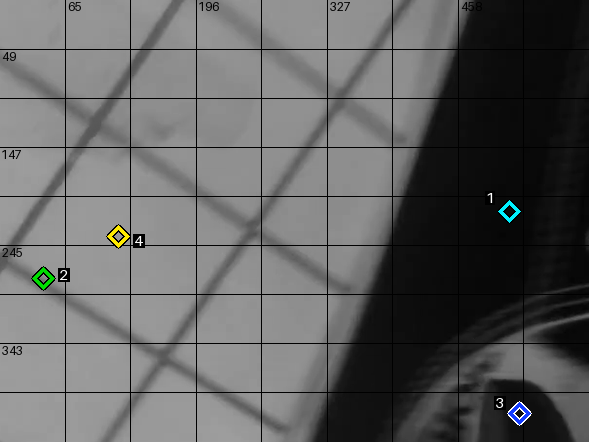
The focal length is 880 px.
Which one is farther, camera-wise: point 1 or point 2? point 2
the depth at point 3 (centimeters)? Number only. 10.4
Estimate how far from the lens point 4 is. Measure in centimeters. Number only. 22.8
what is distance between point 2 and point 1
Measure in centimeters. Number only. 12.0
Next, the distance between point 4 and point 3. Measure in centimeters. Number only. 14.5
